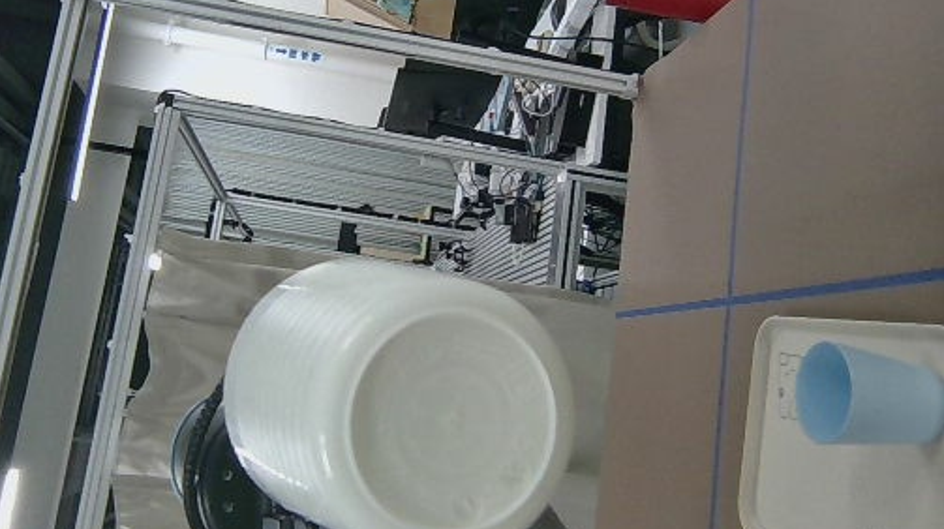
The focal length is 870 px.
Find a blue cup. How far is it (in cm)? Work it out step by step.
Pixel: (858, 394)
Edge pixels: (872, 353), (872, 443)
Span in pixels = 443 - 353 = 90 px
Actual span ≈ 6.4 cm
Depth = focal length · actual span / span in pixels = 870 · 6.4 / 90 = 61.9 cm
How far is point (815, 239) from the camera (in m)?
0.842
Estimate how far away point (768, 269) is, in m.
0.925
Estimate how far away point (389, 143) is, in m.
2.086
